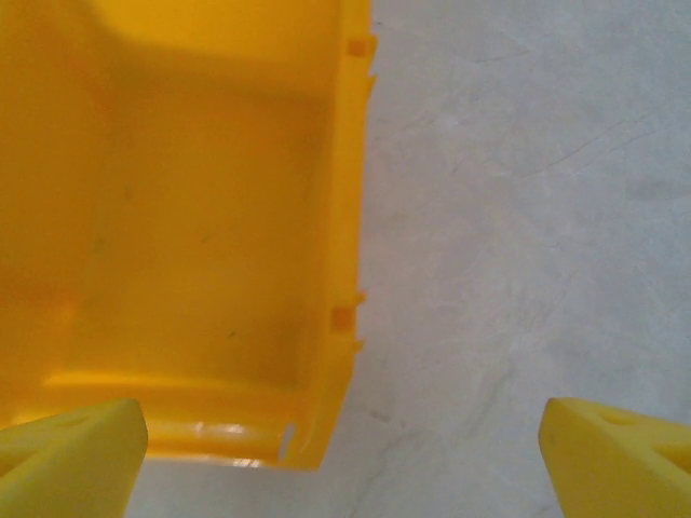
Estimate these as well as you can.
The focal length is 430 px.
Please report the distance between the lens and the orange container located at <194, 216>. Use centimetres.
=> 19.7 centimetres.
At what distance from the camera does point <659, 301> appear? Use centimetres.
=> 22.0 centimetres.
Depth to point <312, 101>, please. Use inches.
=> 8.3 inches.
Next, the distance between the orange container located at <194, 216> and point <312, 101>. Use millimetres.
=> 81 millimetres.
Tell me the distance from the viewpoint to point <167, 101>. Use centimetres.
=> 20.5 centimetres.
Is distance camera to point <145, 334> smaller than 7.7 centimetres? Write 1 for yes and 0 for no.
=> 0
